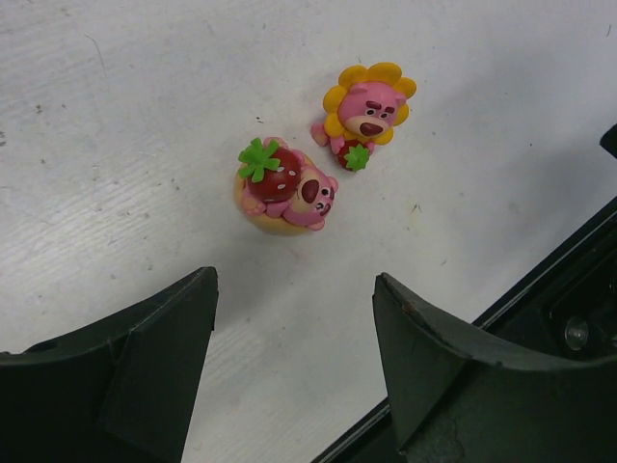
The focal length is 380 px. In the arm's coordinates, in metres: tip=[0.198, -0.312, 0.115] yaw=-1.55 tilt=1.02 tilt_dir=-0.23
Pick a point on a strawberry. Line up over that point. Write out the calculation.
Strawberry: at (273, 168)
Spot straight below the gripper: (243, 274)
Gap right in the picture ~ 0.002 m
Gap up in the picture ~ 0.055 m
Picture right, in the arm's axes = (cos(yaw), sin(yaw)) = (cos(-1.55), sin(-1.55)) = (0.021, -1.000)
Picture up, in the arm's axes = (-sin(yaw), cos(yaw)) = (1.000, 0.021)
Move = gap right * picture right + gap up * picture up = 0.002 * (0.021, -1.000) + 0.055 * (1.000, 0.021) = (0.055, -0.001) m
Target = tip + move = (0.198, -0.312) + (0.055, -0.001) = (0.253, -0.313) m
Length of the move = sqrt(0.055**2 + (-0.001)**2) = 0.055 m
Lined up before moving (within 0.02 m)? 0.055 >= 0.02, so no
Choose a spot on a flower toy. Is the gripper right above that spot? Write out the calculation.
Flower toy: at (364, 106)
Spot straight below the gripper: (243, 274)
Gap right in the picture ~ 0.057 m
Gap up in the picture ~ 0.098 m
Picture right, in the arm's axes = (cos(yaw), sin(yaw)) = (cos(-1.55), sin(-1.55)) = (0.021, -1.000)
Picture up, in the arm's axes = (-sin(yaw), cos(yaw)) = (1.000, 0.021)
Move = gap right * picture right + gap up * picture up = 0.057 * (0.021, -1.000) + 0.098 * (1.000, 0.021) = (0.099, -0.055) m
Target = tip + move = (0.198, -0.312) + (0.099, -0.055) = (0.297, -0.367) m
Length of the move = sqrt(0.099**2 + (-0.055)**2) = 0.113 m
Lined up (within 0.02 m)? 0.113 >= 0.02, so no
